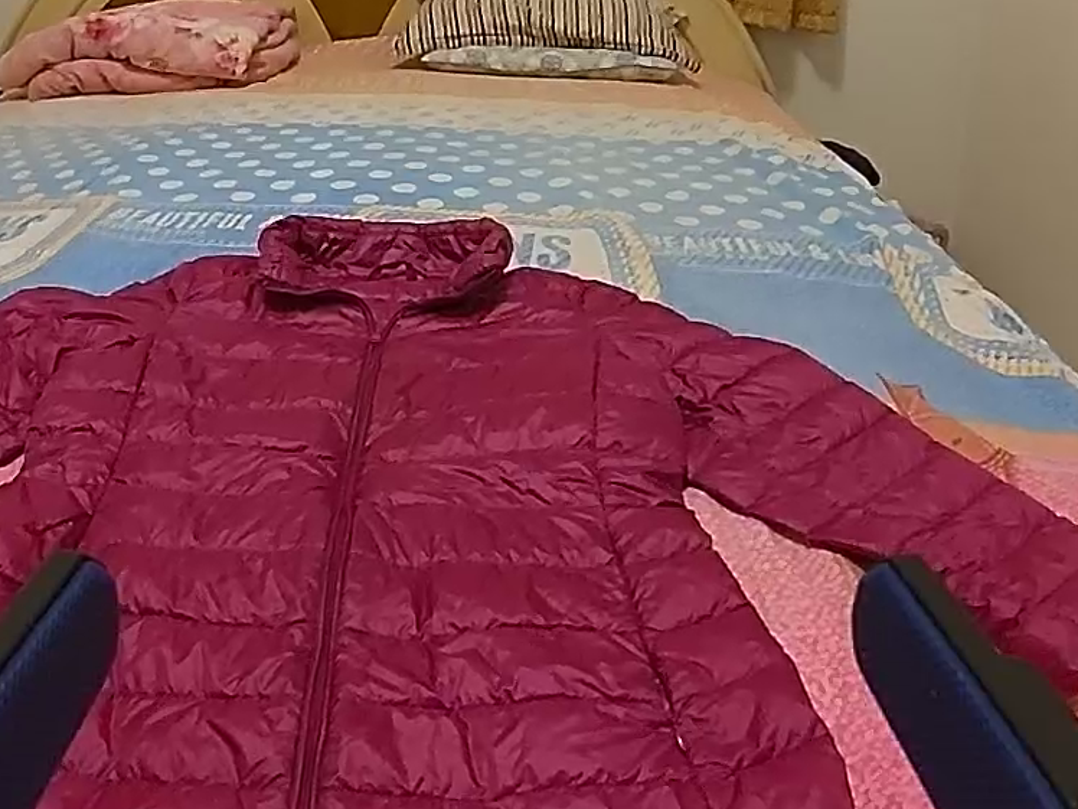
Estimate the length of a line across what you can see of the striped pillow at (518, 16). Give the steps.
Real size: about 54.0 cm
Opposite edges: (417, 12), (680, 24)
Size in pixels = sqrt((680 - 417)^2 + (24 - 12)^2) = 263 px
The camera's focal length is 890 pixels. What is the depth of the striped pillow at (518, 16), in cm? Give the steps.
Distance = focal length * real size / size in pixels = 890 * 54.0 / 263 = 182.7 cm
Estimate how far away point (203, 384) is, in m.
0.570
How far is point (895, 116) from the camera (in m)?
2.074
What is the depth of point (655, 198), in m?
1.045
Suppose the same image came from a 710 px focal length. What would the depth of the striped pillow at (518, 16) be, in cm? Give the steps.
Distance = focal length * real size / size in pixels = 710 * 54.0 / 263 = 145.8 cm
